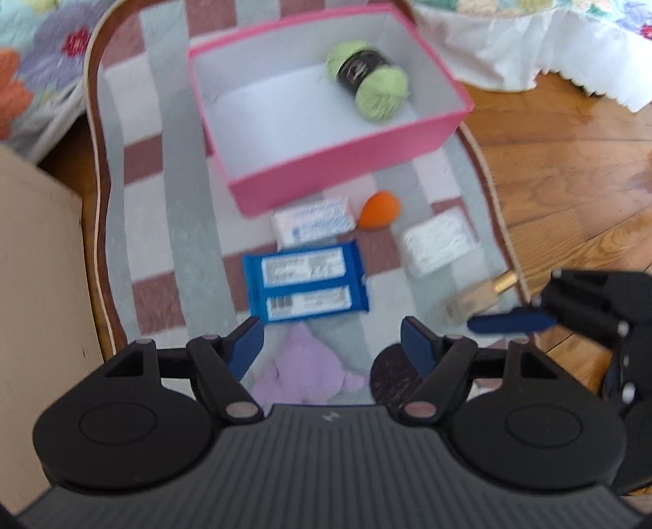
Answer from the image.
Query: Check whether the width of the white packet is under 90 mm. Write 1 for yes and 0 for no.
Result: 1
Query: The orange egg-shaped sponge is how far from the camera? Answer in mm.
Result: 342 mm
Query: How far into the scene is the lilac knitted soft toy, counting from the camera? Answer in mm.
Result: 298 mm
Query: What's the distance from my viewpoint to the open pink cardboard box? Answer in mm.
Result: 313 mm
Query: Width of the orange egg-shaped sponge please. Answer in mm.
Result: 54 mm
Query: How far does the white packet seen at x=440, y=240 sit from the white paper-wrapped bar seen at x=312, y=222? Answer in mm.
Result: 154 mm
